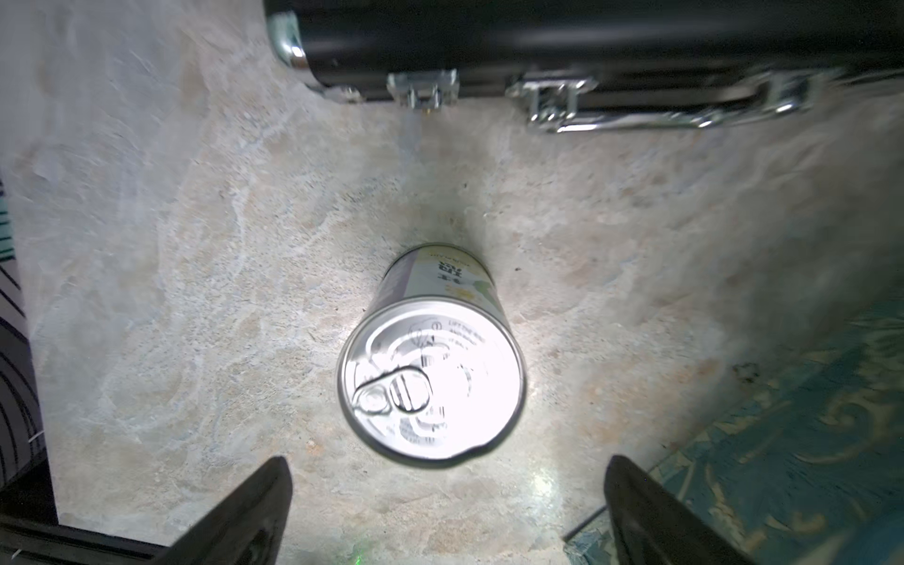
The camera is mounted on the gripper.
(1) Can I get the width of the silver pull-tab lid near (433, 363)? In centimetres, please.
Solution: 7.2cm
(2) What's the as-the-crow-flies distance from the flat black ribbed case near (587, 43) to the silver pull-tab lid near (433, 363)? In centimetres, please.
Solution: 11.8cm
(3) How much distance separates the camera from the flat black ribbed case near (587, 43)? In centimetres, please.
Solution: 10.6cm
